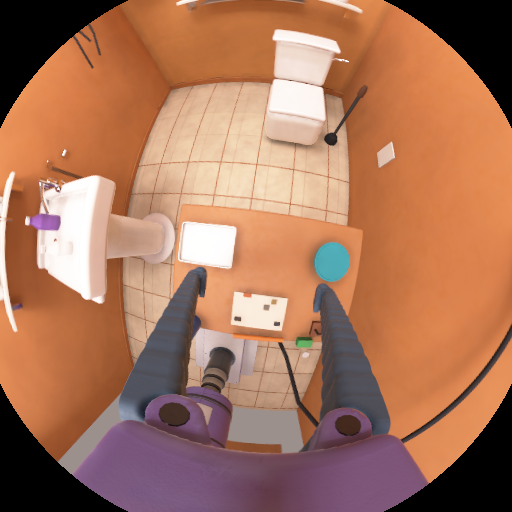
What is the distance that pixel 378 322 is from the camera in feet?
2.332

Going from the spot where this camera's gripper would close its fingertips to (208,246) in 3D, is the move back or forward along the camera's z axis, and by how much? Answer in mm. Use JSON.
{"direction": "forward", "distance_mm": 202}

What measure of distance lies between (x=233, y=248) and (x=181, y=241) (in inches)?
6.52

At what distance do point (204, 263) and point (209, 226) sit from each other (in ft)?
0.365

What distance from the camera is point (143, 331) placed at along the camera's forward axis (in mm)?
1380

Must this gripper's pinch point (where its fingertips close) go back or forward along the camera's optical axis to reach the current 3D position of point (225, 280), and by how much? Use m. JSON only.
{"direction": "forward", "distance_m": 0.210}

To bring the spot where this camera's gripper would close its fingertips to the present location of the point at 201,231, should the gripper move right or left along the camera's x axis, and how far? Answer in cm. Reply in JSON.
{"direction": "left", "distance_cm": 17.2}

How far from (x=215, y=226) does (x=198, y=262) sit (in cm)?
11.9

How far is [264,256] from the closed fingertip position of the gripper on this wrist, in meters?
0.210

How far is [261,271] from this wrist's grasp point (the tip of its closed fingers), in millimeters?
205

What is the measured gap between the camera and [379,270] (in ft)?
2.604

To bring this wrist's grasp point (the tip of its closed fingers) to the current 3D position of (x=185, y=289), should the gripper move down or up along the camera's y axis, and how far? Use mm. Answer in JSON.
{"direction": "up", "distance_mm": 22}

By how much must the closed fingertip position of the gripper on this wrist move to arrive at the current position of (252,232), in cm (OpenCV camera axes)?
(-1.9, -12.6, 19.9)

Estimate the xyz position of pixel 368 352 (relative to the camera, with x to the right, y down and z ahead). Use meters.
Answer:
(0.629, 0.539, 0.714)

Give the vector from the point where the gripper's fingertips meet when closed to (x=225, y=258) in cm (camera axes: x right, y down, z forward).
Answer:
(-9.8, -5.1, 20.3)

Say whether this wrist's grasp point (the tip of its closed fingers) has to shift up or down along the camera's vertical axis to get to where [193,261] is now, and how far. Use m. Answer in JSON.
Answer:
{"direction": "up", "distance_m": 0.041}

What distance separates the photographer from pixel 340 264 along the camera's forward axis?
46.0 centimetres

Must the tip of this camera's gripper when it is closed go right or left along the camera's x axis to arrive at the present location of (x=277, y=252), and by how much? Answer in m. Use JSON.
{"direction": "right", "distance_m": 0.054}

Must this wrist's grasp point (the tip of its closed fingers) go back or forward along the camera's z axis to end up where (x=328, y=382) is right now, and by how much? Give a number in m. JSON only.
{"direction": "back", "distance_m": 0.225}

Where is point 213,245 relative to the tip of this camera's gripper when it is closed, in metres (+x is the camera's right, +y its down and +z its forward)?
(-0.134, -0.089, 0.202)
